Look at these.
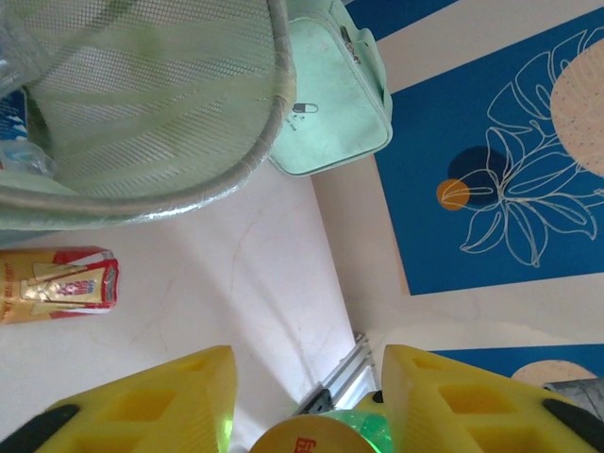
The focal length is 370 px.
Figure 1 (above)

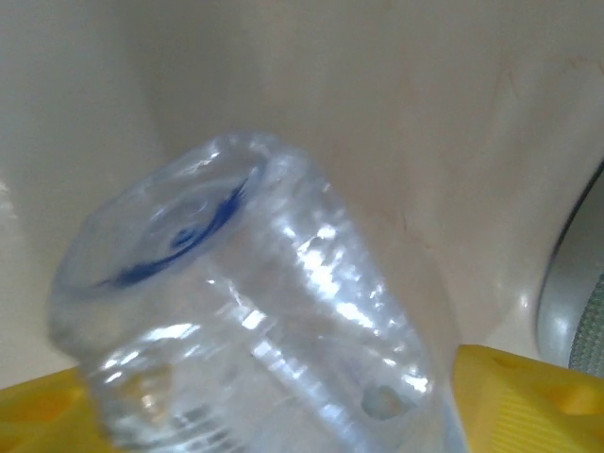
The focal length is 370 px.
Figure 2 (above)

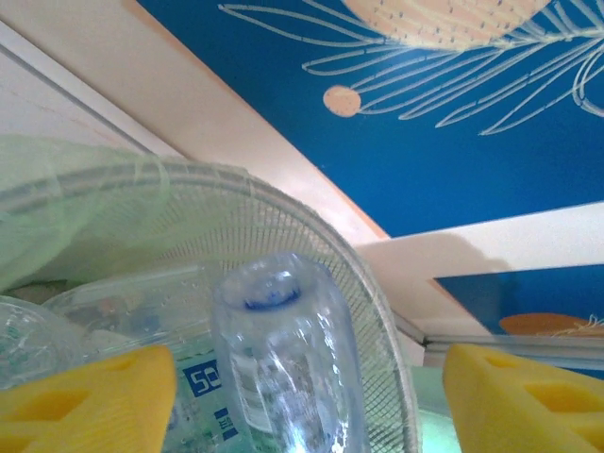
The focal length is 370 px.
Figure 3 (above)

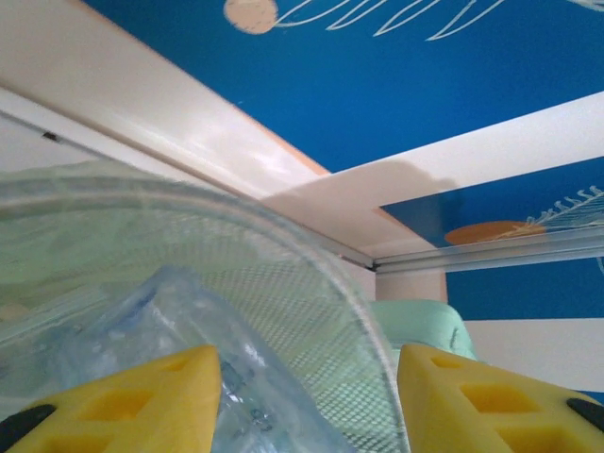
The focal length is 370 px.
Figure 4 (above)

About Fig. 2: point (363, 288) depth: 12 cm.
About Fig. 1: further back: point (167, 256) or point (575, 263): Point (575, 263).
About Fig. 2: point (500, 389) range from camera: 7 cm.
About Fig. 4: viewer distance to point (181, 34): 27 cm.
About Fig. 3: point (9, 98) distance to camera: 34 cm.
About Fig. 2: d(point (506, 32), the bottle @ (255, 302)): 9 cm.
